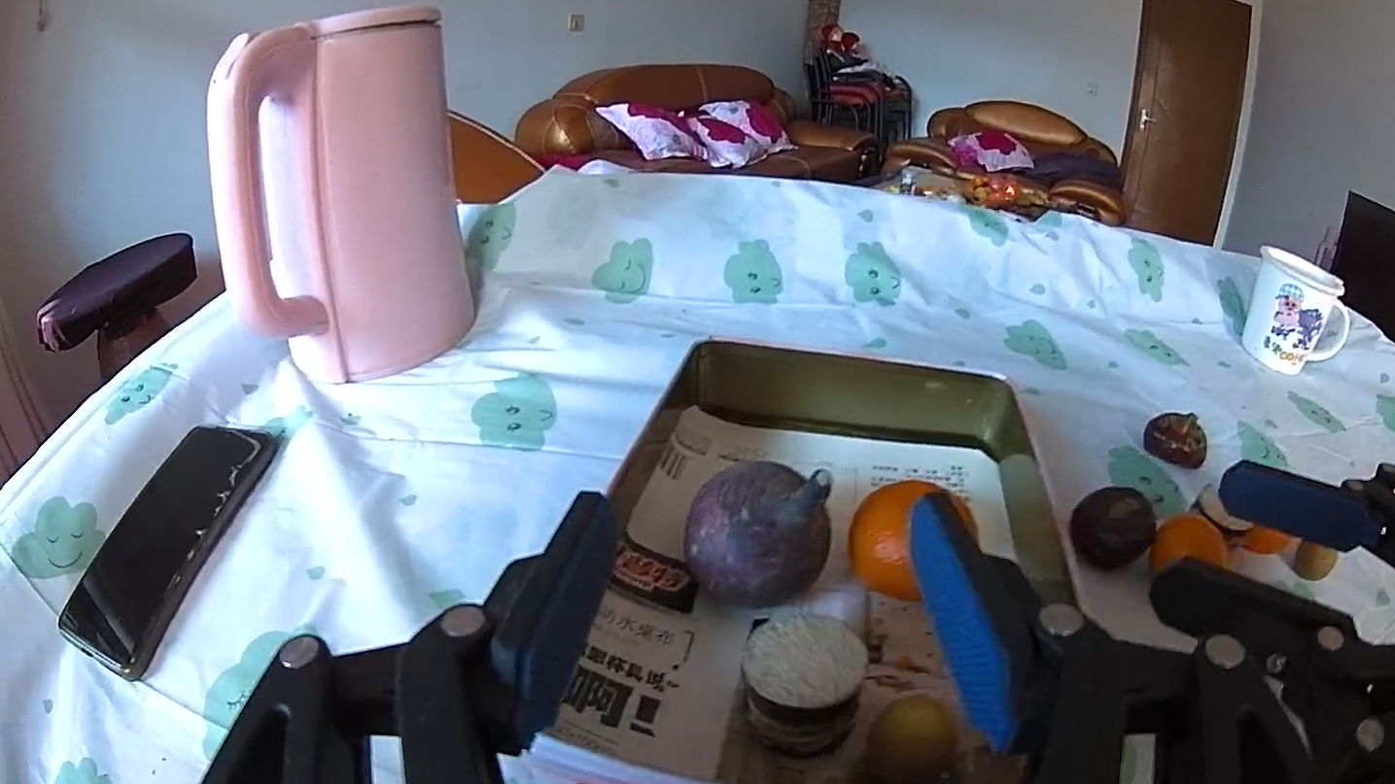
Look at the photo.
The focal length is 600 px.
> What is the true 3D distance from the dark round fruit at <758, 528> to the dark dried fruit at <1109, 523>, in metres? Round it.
0.15 m
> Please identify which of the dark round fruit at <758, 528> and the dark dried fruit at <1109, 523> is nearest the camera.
the dark round fruit
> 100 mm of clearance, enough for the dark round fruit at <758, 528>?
yes
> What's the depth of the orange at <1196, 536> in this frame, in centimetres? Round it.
19 cm
